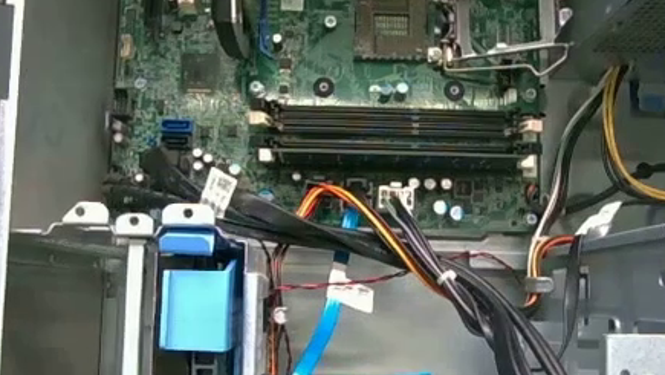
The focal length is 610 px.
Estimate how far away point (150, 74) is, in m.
0.35
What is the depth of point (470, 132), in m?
0.34
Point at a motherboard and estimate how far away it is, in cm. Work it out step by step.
Pixel: (329, 26)
Edges: (120, 27), (549, 58)
Size in the image = √((549 - 120)² + (58 - 27)²) = 430 px
Physical size ≈ 24.3 cm
Depth = focal length · physical size / size in the image = 610 · 24.3 / 430 = 34.5 cm
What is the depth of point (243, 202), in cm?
27.5
